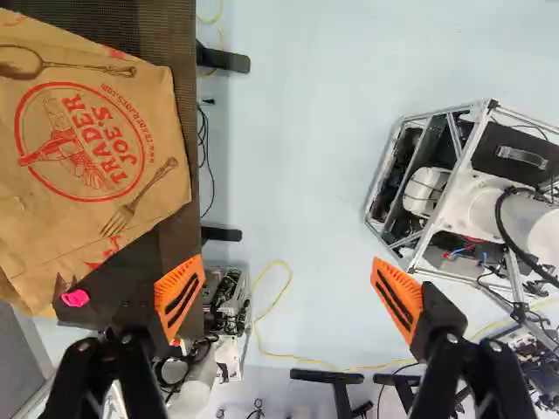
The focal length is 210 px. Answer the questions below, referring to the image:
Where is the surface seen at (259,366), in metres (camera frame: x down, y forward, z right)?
(1.184, 1.641, -0.215)

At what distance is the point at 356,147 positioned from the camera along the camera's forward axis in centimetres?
109.3

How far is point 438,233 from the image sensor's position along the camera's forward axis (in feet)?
2.457

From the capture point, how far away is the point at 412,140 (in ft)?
3.188

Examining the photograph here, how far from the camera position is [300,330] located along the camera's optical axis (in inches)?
59.45

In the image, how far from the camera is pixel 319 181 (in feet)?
3.789

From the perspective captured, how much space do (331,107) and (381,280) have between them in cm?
106.6

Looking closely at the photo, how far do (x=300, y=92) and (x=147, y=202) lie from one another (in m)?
0.907

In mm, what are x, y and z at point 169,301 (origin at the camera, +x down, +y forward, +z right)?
(52, 127, -72)

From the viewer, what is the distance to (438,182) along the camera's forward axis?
69.6 centimetres

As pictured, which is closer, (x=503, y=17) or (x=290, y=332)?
(x=503, y=17)

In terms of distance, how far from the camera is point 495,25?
0.899 meters

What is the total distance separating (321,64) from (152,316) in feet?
3.877

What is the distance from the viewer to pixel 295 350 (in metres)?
1.578

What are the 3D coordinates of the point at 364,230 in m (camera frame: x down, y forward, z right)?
(0.082, 1.247, 0.464)

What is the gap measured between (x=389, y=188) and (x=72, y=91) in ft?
3.674

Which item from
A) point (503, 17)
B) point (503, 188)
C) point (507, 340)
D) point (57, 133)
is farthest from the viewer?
point (507, 340)

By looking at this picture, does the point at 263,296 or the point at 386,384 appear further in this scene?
the point at 386,384

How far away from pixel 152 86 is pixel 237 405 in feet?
7.887

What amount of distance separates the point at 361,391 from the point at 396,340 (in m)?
0.612

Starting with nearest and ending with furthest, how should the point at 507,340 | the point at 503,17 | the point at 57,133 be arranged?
the point at 57,133
the point at 503,17
the point at 507,340

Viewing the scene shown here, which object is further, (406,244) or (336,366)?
(336,366)

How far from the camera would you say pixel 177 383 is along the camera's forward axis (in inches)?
34.74
